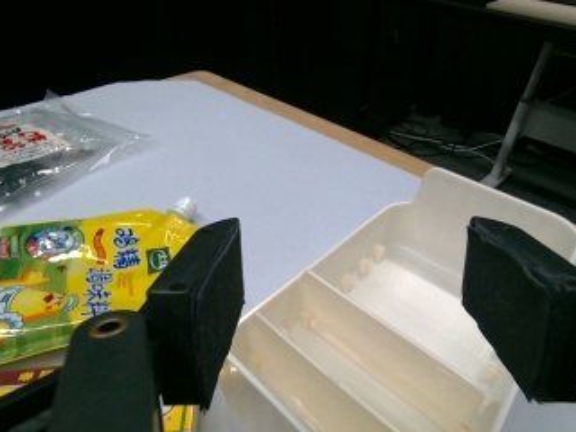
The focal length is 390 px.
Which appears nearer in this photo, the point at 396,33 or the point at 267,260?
the point at 267,260

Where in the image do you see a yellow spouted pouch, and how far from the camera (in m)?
(36, 270), 0.318 m

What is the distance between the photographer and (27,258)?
0.328 m

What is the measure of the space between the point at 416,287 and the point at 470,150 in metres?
1.825

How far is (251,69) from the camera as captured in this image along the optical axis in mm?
1395

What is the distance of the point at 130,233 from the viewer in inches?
14.47

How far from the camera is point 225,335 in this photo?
0.282 ft

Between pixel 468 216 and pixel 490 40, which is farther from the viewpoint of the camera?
pixel 490 40

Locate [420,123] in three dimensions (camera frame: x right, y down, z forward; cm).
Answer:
(75.0, -52.5, 215.9)

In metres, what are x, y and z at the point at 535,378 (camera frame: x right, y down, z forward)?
(0.046, 0.030, 0.068)

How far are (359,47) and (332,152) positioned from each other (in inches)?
47.86

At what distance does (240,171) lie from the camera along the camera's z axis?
47.6 cm

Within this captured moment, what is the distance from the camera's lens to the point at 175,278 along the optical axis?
0.238ft

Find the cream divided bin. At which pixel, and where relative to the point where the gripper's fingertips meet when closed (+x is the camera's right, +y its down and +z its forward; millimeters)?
(405,315), offset (78, 75, 199)

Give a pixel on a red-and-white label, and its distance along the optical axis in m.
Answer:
(2, 157), 0.437 m

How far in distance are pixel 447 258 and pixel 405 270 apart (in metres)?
0.038

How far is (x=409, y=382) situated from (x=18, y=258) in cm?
30.9

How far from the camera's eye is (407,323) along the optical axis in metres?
0.306

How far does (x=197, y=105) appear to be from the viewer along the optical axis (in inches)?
24.39

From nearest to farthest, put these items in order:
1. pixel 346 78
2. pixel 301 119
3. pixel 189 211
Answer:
pixel 189 211 < pixel 301 119 < pixel 346 78
